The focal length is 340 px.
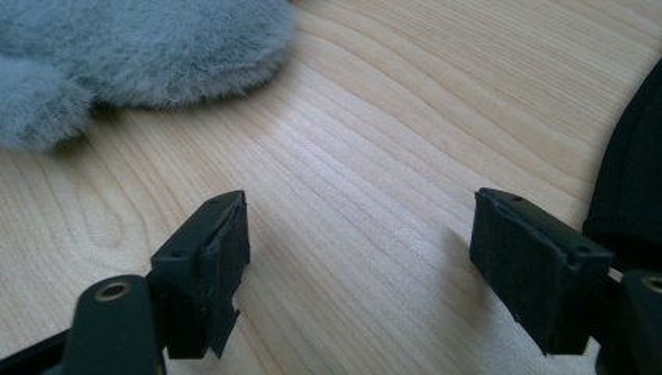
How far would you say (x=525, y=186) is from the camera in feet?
0.39

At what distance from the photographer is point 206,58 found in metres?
0.12

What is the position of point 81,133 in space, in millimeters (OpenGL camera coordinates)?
(-95, 21, -129)

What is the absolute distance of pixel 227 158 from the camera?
0.12m

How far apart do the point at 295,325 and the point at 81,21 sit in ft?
0.41

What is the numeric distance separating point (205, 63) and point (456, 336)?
120 millimetres

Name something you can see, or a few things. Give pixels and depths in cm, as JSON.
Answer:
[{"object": "mitten fur", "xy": [133, 47], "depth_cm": 11.7}]

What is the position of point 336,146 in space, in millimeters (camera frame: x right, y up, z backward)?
(2, 15, -127)

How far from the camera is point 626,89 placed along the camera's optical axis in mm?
141

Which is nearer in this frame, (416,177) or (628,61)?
(416,177)

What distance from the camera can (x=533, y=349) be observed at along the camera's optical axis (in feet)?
0.30

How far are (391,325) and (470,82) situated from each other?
0.11 meters

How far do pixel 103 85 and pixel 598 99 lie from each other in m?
0.19

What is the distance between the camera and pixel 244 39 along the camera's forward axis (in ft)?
0.41

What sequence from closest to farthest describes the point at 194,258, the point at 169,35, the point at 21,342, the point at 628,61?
the point at 194,258 → the point at 21,342 → the point at 169,35 → the point at 628,61

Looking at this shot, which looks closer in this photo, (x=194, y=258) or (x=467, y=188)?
(x=194, y=258)

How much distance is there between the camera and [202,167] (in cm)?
12.2

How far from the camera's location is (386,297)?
99 mm
